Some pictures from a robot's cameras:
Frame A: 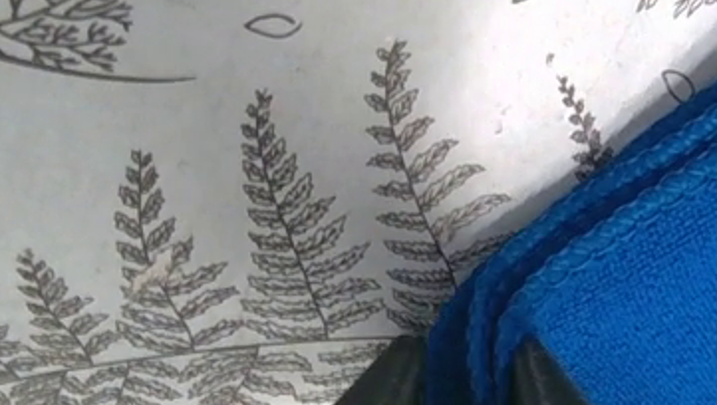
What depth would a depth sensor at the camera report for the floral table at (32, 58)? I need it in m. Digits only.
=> 0.109
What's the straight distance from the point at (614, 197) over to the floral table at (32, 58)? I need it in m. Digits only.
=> 0.087
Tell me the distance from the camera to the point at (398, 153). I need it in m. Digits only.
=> 0.129
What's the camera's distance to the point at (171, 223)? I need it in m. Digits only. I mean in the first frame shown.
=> 0.125
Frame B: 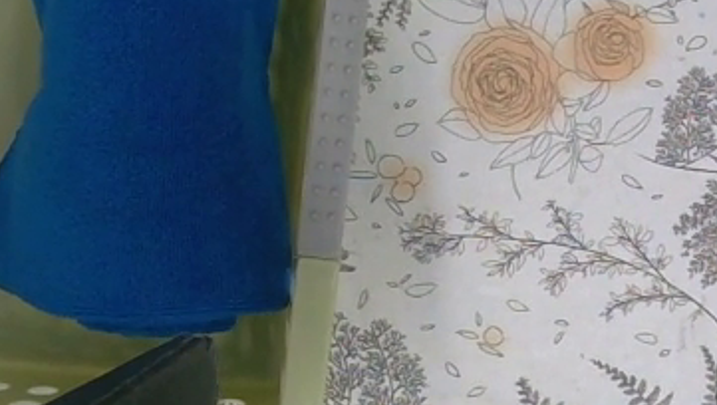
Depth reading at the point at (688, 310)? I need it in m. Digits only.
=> 0.308
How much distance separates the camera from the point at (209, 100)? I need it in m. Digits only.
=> 0.243
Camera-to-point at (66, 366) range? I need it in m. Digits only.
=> 0.304
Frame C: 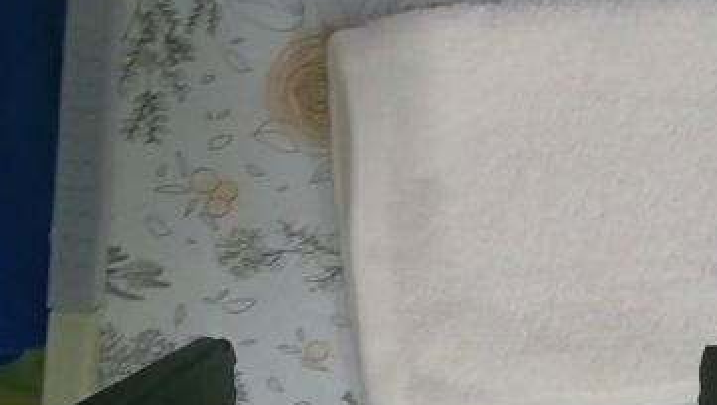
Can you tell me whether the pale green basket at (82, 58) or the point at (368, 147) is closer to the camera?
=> pale green basket at (82, 58)
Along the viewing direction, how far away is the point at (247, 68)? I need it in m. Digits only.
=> 0.300
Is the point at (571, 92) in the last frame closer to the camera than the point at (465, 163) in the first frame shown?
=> no
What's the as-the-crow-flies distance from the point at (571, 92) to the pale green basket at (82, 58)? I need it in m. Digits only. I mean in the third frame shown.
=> 0.166
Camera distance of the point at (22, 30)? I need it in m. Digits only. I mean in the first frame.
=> 0.108
